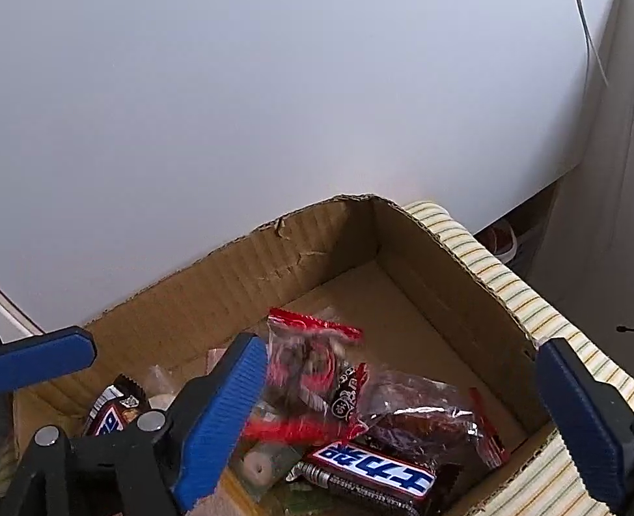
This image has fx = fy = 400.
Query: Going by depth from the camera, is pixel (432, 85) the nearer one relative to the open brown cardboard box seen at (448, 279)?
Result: nope
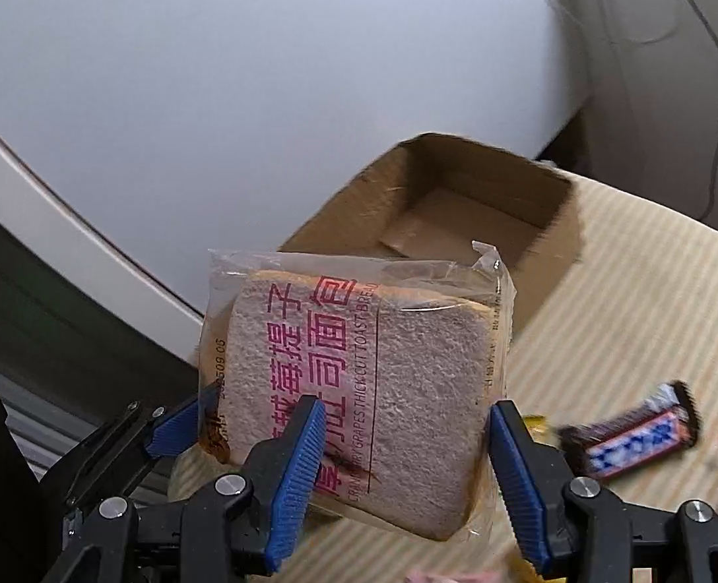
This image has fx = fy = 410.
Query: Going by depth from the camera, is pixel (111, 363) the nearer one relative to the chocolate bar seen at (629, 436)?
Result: nope
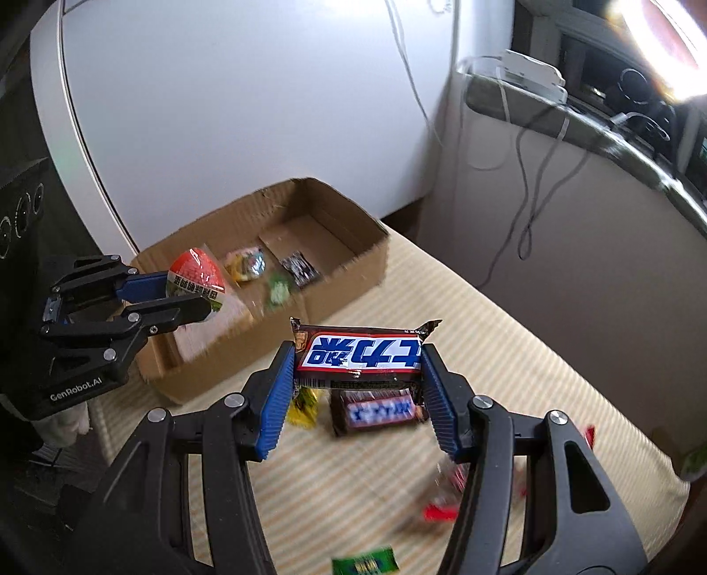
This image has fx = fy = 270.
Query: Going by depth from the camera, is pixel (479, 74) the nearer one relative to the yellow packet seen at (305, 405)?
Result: nope
